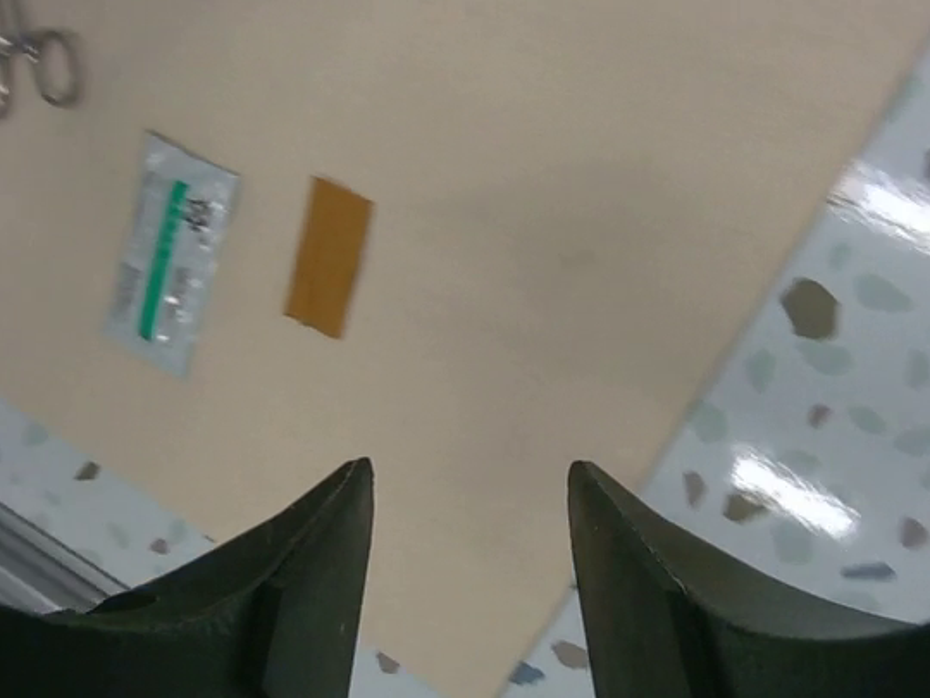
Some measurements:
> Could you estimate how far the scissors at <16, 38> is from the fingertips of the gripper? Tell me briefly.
The scissors at <16, 38> is located 27.9 centimetres from the end effector's fingertips.
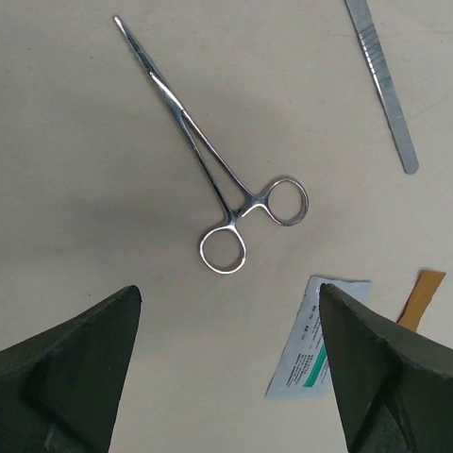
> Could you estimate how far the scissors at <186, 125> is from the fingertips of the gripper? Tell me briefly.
The scissors at <186, 125> is located 7.7 centimetres from the end effector's fingertips.
